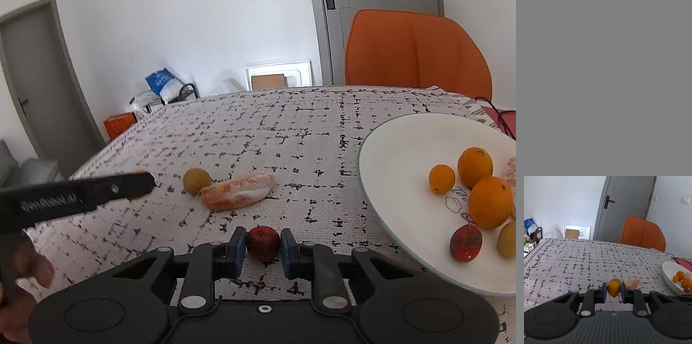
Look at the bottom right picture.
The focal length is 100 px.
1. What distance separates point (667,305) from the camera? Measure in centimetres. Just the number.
5.8
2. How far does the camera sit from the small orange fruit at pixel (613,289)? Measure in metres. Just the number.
0.128
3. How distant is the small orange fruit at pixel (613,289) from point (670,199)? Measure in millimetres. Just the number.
1487
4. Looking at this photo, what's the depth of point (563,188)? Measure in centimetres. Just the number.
112.0
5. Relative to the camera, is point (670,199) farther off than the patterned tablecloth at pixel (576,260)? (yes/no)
yes
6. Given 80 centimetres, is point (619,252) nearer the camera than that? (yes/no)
yes
